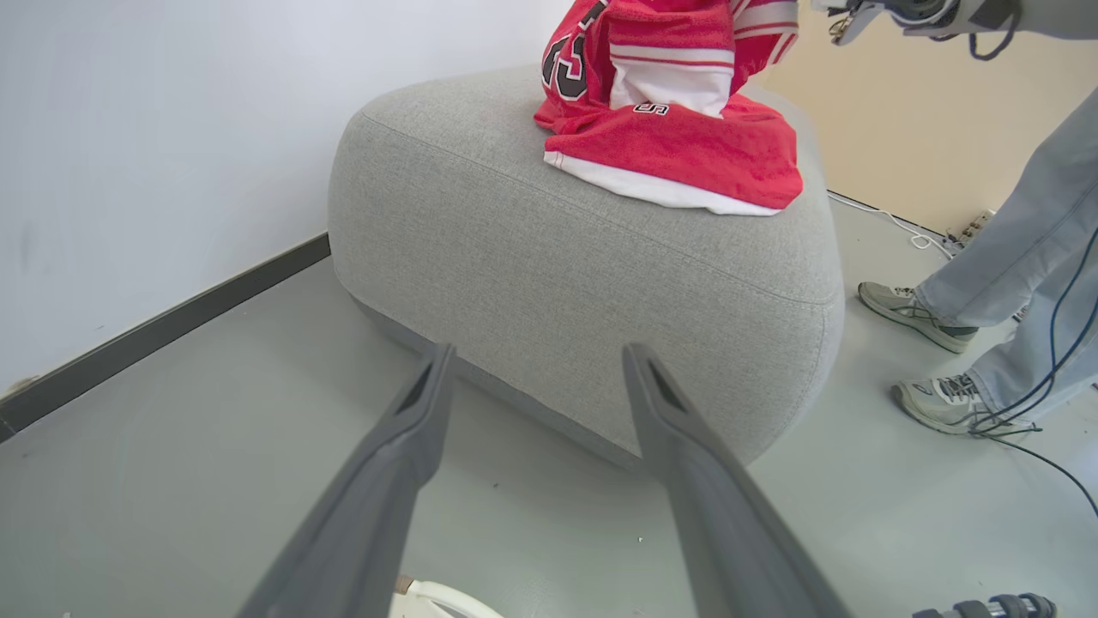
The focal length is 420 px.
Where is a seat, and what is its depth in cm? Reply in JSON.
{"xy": [557, 274], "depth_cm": 36.2}
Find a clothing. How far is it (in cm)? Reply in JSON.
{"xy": [687, 137], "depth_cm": 33.0}
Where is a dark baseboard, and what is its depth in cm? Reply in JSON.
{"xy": [171, 318], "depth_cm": 52.5}
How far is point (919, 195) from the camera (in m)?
1.50
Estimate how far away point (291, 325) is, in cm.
59.8
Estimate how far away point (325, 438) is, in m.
0.48
